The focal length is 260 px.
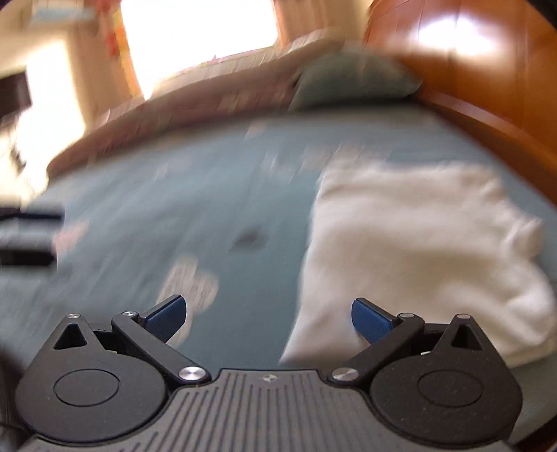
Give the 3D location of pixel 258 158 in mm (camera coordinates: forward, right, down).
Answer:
(462, -20, -148)

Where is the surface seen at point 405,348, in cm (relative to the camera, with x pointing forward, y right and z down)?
(6.8, 4.3, 3.4)

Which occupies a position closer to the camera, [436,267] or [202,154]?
[436,267]

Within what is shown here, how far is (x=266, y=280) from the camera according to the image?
0.222 meters

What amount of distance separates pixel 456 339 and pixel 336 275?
0.107 metres

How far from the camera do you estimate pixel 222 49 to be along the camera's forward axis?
207.0 centimetres

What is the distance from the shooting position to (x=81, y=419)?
0.034 m

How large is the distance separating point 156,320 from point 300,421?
76 mm

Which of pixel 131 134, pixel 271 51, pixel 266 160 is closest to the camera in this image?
pixel 266 160

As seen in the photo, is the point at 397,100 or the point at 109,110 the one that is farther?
the point at 109,110

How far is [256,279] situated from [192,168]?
1.181ft

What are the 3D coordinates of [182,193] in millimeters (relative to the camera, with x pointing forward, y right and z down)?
(410, -144, -76)

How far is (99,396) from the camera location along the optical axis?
42 millimetres

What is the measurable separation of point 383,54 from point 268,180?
748 millimetres

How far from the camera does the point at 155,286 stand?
0.249 meters

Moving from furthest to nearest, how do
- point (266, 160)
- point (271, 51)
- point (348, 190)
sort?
point (271, 51)
point (266, 160)
point (348, 190)

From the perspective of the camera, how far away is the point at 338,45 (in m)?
0.733

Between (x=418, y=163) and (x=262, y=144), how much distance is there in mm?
318

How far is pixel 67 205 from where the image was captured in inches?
22.05

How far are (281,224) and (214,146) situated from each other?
402mm

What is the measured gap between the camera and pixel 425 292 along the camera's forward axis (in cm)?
14.9

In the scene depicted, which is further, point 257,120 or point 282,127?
point 257,120

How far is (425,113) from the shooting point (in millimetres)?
553
